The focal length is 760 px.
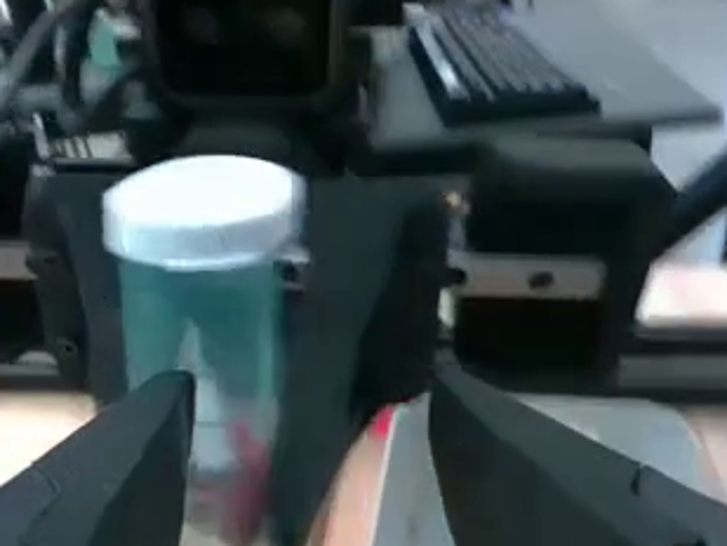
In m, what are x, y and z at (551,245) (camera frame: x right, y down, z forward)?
(0.039, -0.006, 0.172)

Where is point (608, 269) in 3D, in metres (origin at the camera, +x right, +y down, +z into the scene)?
(0.052, -0.001, 0.176)

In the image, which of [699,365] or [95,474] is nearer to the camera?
[95,474]

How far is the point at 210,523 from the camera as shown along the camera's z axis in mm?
116

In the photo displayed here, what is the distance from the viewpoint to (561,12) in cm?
112.0

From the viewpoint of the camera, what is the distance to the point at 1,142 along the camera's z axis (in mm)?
158

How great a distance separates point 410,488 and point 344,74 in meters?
0.266

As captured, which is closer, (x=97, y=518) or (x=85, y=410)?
(x=97, y=518)

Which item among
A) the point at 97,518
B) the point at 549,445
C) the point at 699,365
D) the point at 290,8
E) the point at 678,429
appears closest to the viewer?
the point at 97,518

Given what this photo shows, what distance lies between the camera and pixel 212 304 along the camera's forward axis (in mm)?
108

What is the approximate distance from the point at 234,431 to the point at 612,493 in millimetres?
59

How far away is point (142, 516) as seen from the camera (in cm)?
7.6

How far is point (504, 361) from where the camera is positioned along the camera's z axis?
0.187 metres

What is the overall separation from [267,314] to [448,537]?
1.088 ft

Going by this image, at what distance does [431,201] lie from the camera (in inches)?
5.99

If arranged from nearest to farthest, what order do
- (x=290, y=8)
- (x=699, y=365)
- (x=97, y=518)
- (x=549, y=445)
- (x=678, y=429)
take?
1. (x=97, y=518)
2. (x=549, y=445)
3. (x=290, y=8)
4. (x=678, y=429)
5. (x=699, y=365)

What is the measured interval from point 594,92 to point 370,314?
0.721m

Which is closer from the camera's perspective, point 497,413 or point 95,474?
point 95,474

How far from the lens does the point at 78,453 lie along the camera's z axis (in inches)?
2.94

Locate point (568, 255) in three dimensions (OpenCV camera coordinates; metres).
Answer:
(0.043, -0.004, 0.173)

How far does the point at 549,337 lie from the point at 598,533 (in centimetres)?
11.8

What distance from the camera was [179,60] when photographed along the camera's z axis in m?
0.163

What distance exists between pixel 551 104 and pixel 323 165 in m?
0.650
